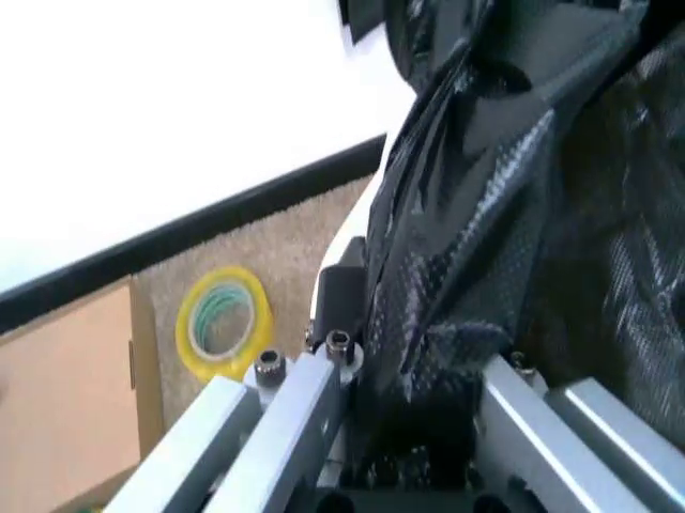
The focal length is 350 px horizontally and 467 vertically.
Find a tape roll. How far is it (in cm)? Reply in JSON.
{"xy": [225, 288], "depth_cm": 48.1}
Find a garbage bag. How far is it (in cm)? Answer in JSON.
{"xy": [424, 358], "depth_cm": 8.1}
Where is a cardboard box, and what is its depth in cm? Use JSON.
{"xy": [81, 419], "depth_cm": 39.1}
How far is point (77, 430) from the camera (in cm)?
38.7
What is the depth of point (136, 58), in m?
0.368
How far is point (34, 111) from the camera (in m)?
0.364
